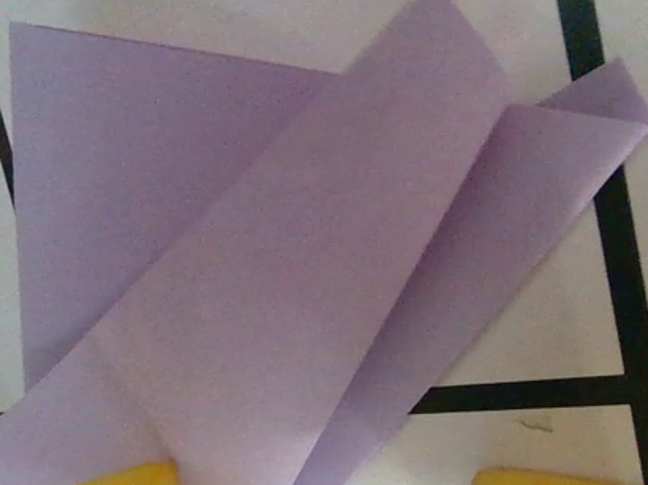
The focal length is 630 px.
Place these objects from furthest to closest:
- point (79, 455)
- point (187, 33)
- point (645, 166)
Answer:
point (79, 455), point (187, 33), point (645, 166)

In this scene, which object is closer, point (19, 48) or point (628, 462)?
point (628, 462)

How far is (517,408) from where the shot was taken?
3.09 inches

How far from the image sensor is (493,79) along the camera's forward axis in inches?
2.80

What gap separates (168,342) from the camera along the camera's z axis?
9.7cm

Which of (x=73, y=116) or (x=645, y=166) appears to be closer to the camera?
(x=645, y=166)

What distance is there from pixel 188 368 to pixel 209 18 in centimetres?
5.2

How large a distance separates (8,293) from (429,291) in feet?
0.263

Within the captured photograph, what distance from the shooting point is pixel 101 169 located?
0.316 feet

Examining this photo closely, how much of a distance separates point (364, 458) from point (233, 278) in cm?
3.2

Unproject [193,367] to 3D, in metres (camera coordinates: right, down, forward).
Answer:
(-0.020, 0.019, 0.096)

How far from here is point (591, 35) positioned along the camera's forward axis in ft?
0.221

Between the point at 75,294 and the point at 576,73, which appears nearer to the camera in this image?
the point at 576,73

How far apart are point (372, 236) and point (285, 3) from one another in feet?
0.105

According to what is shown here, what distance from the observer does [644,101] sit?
67mm

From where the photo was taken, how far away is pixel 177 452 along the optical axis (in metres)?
0.101

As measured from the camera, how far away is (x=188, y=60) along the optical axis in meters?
0.087

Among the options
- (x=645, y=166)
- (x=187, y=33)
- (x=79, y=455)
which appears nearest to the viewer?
(x=645, y=166)

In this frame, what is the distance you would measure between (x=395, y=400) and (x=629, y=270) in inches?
1.32

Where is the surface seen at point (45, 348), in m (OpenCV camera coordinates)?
(-0.050, 0.019, 0.111)

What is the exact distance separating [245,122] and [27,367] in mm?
67

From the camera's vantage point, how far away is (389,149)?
0.076 metres

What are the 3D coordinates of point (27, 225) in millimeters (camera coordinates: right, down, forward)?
(-51, -3, 106)
